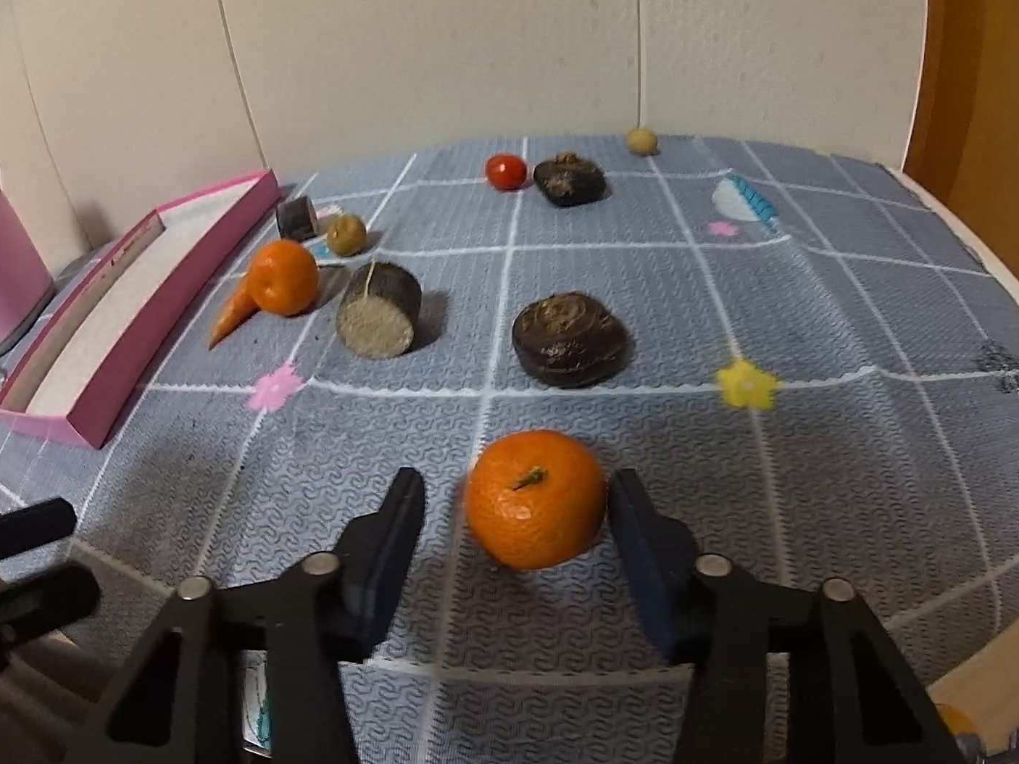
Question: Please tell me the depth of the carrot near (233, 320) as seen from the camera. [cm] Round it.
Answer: 22 centimeters

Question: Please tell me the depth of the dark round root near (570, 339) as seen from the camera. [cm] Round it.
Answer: 16 centimeters

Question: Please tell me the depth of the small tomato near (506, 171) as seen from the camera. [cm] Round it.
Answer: 29 centimeters

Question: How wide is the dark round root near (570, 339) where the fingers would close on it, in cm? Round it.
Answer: 4 centimeters

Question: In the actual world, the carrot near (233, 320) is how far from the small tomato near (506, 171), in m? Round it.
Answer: 0.20 meters

